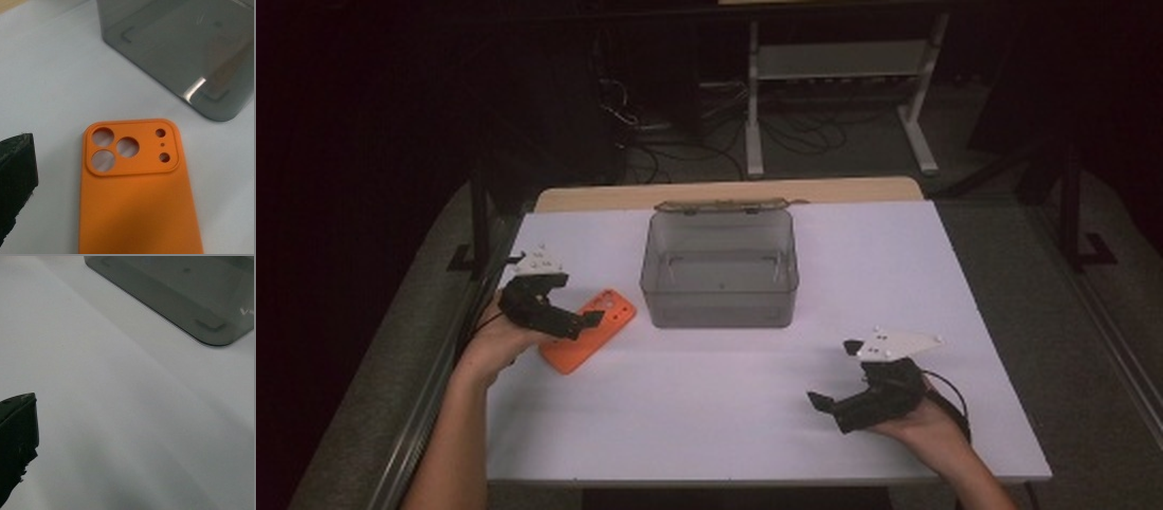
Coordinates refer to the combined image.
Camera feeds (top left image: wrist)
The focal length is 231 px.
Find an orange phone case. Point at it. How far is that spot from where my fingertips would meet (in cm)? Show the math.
Where the fingertips would meet: at (146, 142), depth ~ 11.4 cm
Orange phone case: at (135, 195), depth ~ 15.3 cm
Forward = object depth - fingertip depth = 15.3 - 11.4 = 3.9 cm
Right of the fingertips ~ -0.4 cm
Down from the fingertips ~ 3.8 cm
Distance = sqrt(forward**2 + right**2 + down**2) = sqrt(3.9**2 + (-0.4)**2 + 3.8**2) = 5.5 cm
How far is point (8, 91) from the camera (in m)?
0.21
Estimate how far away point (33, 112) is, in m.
0.20
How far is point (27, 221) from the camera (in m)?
0.16
